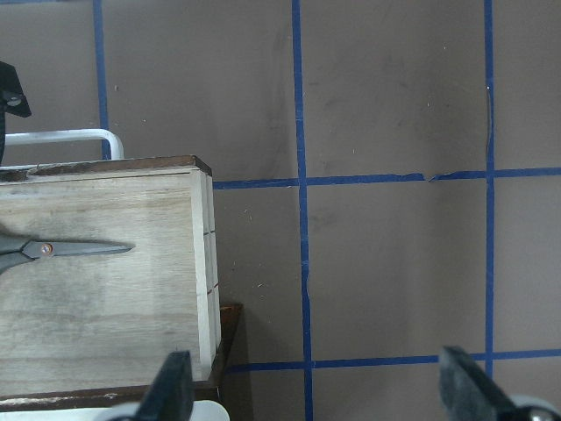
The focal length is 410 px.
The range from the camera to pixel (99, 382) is 40 cm.
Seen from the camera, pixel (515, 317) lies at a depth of 54 cm.
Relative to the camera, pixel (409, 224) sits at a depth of 52 cm.
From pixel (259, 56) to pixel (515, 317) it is 47 cm.
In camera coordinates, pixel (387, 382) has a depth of 54 cm.
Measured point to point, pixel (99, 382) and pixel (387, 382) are 35 cm apart.
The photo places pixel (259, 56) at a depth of 50 cm.
